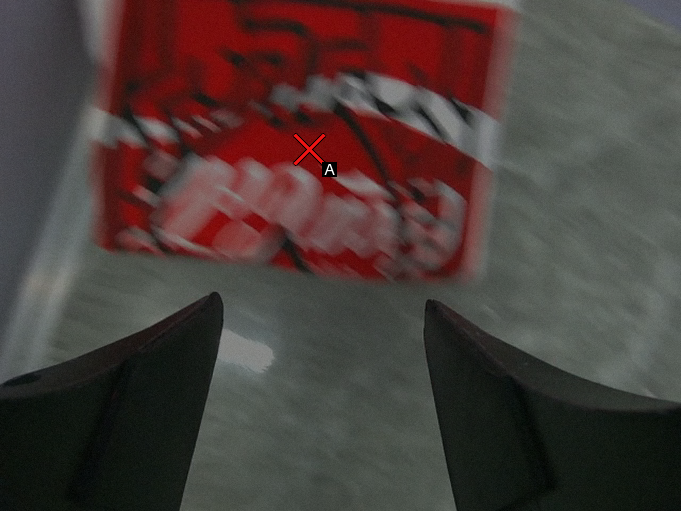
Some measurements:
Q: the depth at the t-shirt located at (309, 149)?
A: roughly 28.7 centimetres
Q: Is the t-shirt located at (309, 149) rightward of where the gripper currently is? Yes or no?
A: no
